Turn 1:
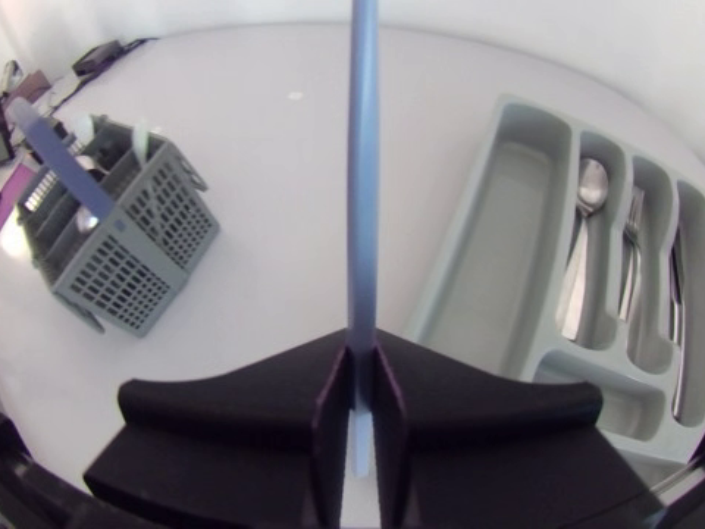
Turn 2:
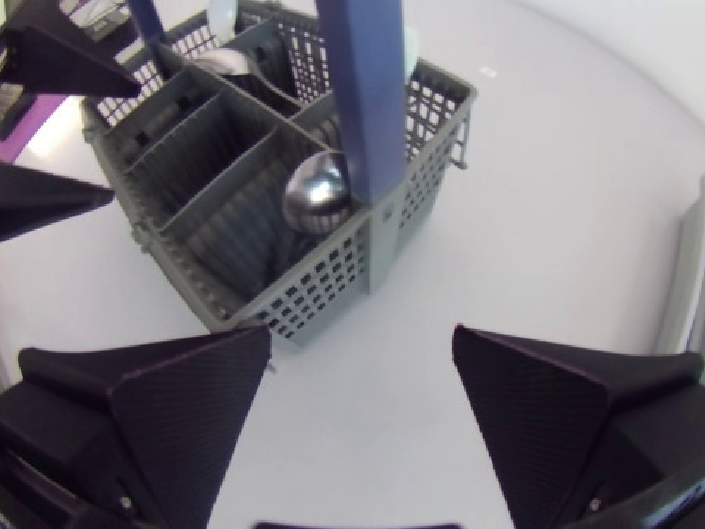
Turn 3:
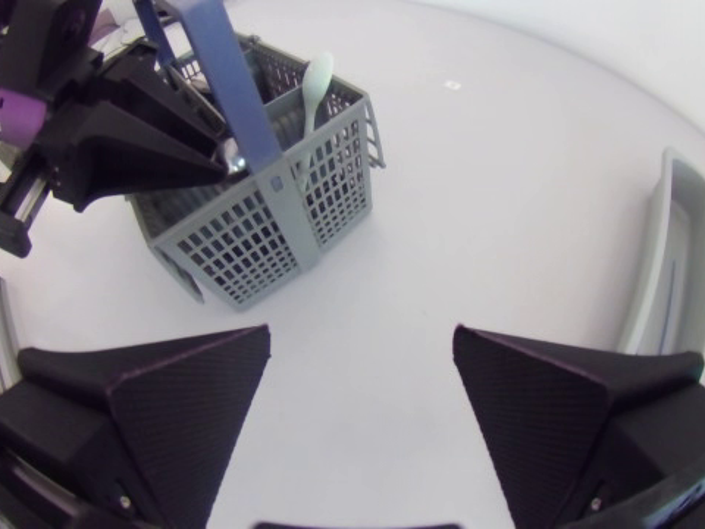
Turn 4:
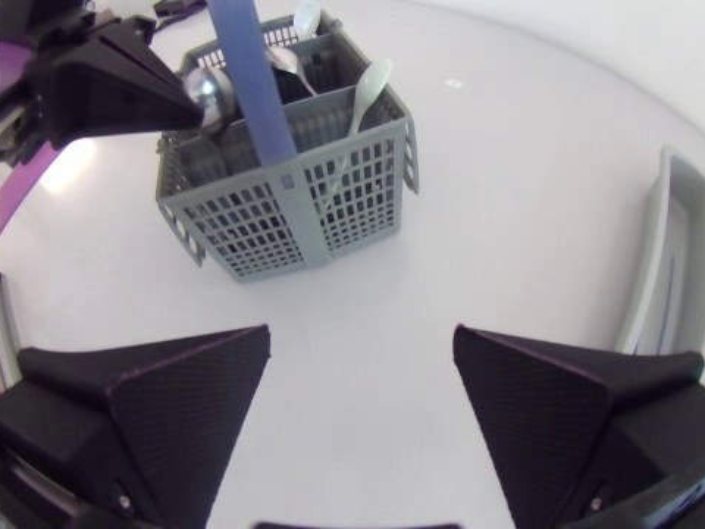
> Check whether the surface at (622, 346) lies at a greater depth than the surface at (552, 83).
no
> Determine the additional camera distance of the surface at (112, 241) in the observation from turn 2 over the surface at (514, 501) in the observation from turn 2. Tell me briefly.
Around 18.8 centimeters, I think.
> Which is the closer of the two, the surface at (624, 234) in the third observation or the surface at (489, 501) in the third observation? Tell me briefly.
the surface at (489, 501) in the third observation
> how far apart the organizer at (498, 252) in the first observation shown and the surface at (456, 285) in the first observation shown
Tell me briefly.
Estimated: 5.2 centimeters.
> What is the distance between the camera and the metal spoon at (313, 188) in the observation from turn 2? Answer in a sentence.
The depth is 11.2 centimeters.
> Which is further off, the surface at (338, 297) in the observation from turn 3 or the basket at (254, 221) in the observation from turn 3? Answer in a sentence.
The surface at (338, 297) in the observation from turn 3 sits farther back.
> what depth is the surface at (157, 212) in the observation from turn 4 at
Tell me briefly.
Somewhere near 31.6 centimeters.
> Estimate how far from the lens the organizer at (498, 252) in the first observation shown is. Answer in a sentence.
It's 27.1 centimeters away.
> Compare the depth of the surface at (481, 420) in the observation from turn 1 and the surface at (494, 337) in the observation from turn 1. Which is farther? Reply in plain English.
The surface at (494, 337) in the observation from turn 1, by depth.
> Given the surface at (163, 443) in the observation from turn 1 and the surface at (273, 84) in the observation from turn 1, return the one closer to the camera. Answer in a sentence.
The closer one is the surface at (163, 443) in the observation from turn 1.
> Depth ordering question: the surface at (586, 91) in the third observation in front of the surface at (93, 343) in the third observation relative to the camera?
no
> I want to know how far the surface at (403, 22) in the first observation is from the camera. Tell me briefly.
49.9 centimeters.
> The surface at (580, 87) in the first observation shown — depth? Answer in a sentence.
The surface at (580, 87) in the first observation shown sits about 38.4 centimeters away.
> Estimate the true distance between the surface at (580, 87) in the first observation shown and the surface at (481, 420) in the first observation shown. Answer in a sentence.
It's about 57.0 centimeters.
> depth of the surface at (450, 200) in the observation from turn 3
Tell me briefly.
Approximately 28.0 centimeters.
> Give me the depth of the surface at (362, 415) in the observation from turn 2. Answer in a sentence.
That's 19.5 centimeters.
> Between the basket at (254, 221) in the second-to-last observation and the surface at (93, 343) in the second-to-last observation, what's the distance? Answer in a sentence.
They're about 23.8 centimeters apart.
